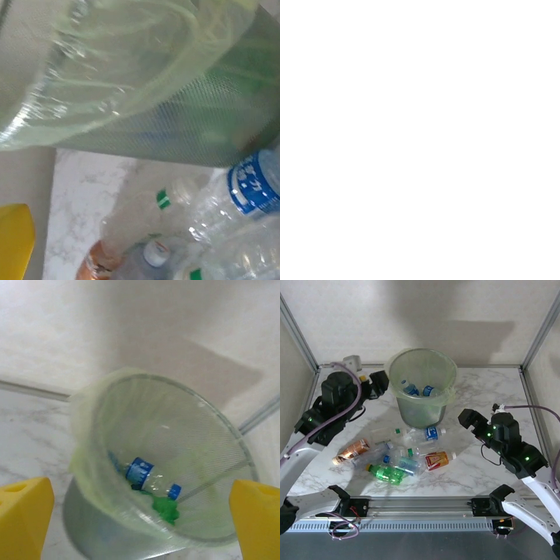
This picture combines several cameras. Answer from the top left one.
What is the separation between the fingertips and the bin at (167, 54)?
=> 0.146 m.
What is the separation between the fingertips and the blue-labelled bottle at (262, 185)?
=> 0.240 m.
